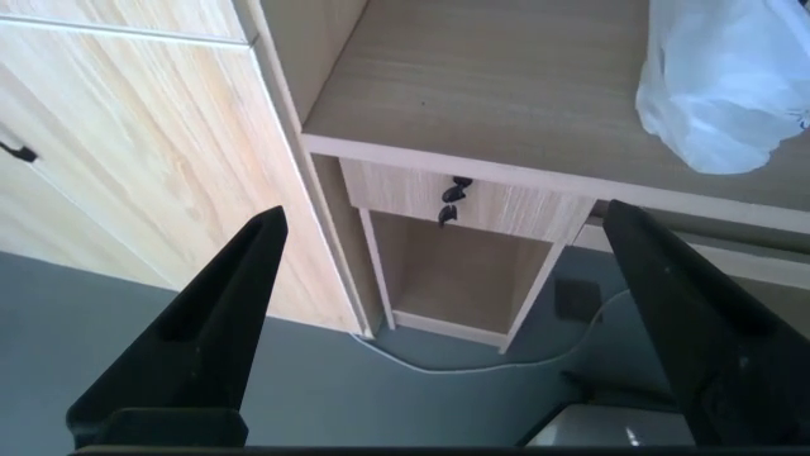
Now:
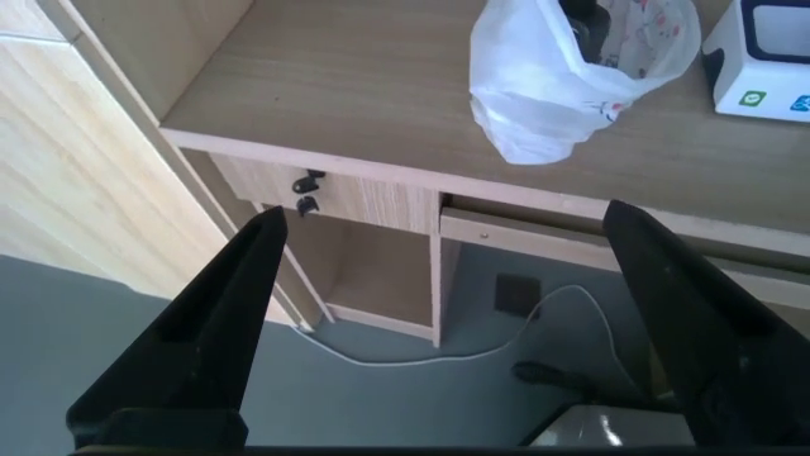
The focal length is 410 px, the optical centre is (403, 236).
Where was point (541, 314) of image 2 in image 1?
[603, 320]
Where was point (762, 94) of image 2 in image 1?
out of view
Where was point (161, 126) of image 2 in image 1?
[303, 131]
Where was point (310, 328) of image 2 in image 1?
[371, 335]
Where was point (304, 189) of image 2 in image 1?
[451, 198]
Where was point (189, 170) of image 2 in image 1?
[312, 176]
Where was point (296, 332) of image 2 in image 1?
[355, 339]
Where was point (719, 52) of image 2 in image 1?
out of view
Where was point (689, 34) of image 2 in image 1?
out of view
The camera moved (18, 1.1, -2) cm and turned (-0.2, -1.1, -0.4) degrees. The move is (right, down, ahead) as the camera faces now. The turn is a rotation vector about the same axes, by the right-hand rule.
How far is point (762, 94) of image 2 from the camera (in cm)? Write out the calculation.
Match in image 1: out of view, so can't triangulate
Depth ~ 40.6 cm
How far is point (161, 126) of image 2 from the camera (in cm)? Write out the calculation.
Match in image 1: (303, 131)
Lens distortion: small
With the camera's turn undone = (303, 131) rotated by (0.2, 1.1, 0.4) degrees = (312, 129)
Shift in x = 312 - 161 = 151 px
Pixels from centre = 312 - 403 = -91 px
Depth = (focal length * move right - pixels from centre * move ahead) / shift = (410 * 18 - (-91) * (-2)) / 151 = (7380 - 182) / 151 = 7198 / 151 = 47.7 cm
